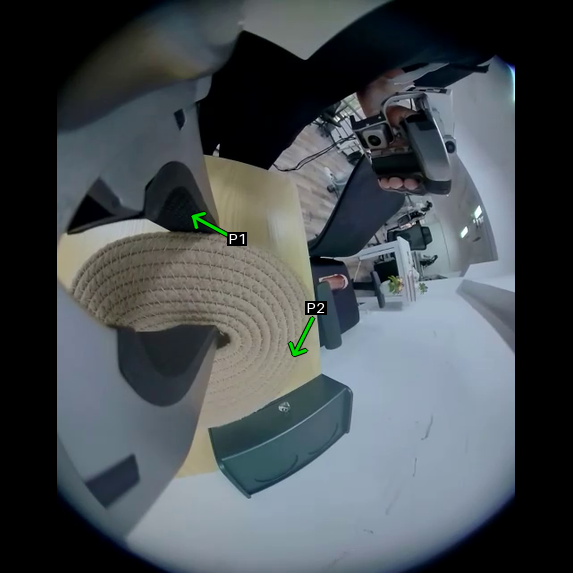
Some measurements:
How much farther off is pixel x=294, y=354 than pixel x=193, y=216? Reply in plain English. Pixel x=294, y=354 is more remote from the camera than pixel x=193, y=216 by 4.1 centimetres.
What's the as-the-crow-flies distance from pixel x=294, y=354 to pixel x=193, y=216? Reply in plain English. As the crow flies, pixel x=294, y=354 to pixel x=193, y=216 is 10.1 centimetres.
